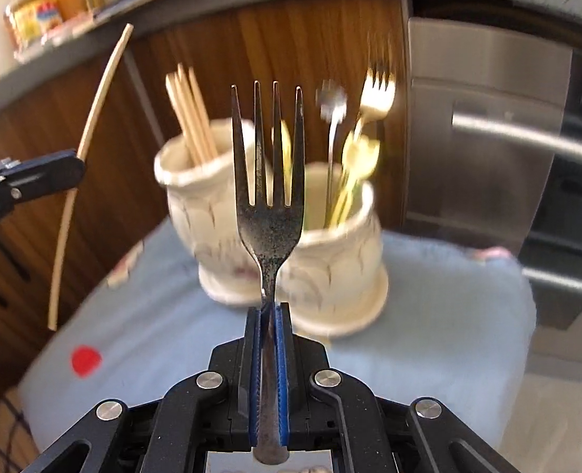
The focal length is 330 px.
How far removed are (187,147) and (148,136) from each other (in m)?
0.397

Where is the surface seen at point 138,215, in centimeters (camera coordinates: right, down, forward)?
(-30.5, -4.3, 60.0)

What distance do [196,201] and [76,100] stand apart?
400 mm

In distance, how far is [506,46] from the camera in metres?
0.250

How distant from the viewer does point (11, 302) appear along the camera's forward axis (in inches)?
14.55

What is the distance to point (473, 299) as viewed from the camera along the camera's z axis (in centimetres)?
26.3

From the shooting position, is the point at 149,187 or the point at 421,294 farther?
the point at 149,187

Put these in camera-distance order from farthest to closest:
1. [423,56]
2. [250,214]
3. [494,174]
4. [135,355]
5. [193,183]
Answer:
1. [494,174]
2. [423,56]
3. [135,355]
4. [193,183]
5. [250,214]

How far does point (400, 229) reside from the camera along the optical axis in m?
0.503

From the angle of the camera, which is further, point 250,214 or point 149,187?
point 149,187

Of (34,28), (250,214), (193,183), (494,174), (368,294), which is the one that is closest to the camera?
(250,214)

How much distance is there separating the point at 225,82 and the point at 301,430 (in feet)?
1.603

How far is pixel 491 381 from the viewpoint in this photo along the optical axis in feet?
0.681

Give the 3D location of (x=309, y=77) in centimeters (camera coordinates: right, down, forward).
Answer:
(2.7, -21.0, 39.3)

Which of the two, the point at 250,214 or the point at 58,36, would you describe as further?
the point at 58,36

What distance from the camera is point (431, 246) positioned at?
0.319 metres

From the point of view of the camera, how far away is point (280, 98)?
0.435 meters

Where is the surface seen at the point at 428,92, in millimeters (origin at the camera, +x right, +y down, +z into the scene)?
(167, -172, 338)

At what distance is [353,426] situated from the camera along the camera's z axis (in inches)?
2.46

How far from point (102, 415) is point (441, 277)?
29.4 centimetres

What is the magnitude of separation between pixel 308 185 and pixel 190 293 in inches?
6.76

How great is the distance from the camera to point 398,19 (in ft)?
0.953

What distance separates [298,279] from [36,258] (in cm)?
46.0
